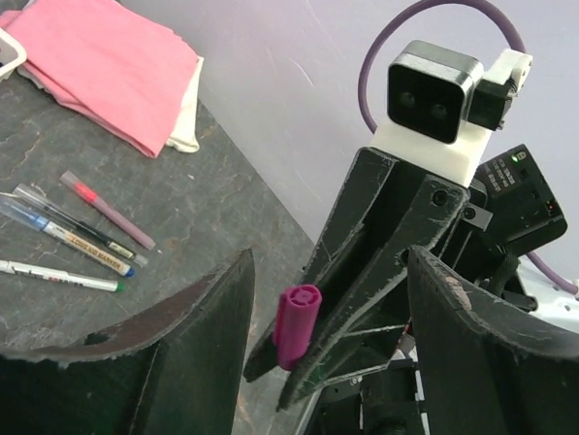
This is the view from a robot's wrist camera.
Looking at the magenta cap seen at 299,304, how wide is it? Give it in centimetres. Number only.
1.4

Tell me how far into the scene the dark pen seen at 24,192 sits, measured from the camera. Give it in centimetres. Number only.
39.8

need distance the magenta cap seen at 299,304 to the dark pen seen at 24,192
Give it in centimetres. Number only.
38.1

